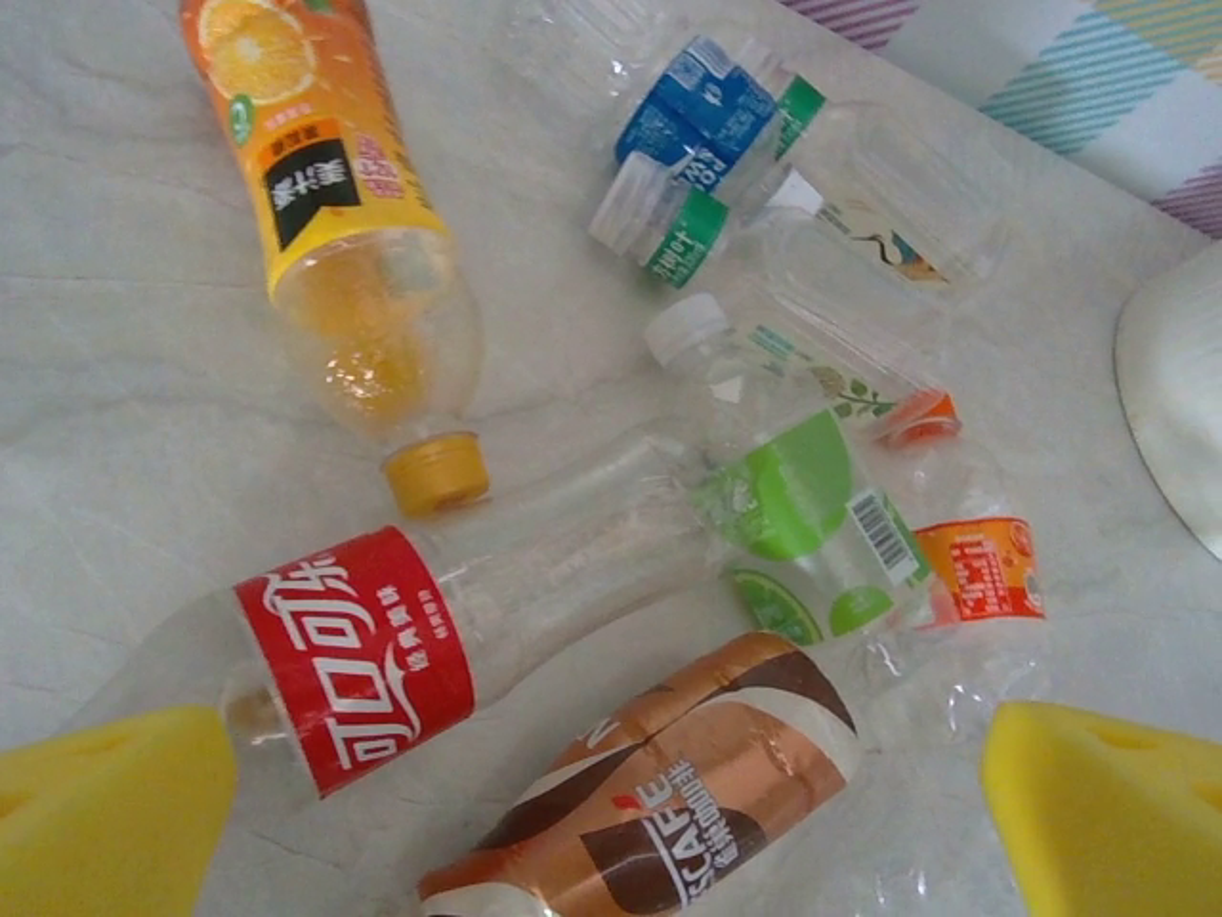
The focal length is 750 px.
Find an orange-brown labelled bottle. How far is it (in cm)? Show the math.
Location: (367, 291)
Edges: (266, 272), (433, 212)
Apparent span = sqrt((433 - 266)^2 + (272 - 212)^2) = 177 px
True span ≈ 5.5 cm
Distance from the camera = focal length * true span / apparent span = 750 * 5.5 / 177 = 23.3 cm
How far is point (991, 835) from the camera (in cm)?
31.5
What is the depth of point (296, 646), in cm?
18.1
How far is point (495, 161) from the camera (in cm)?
33.0
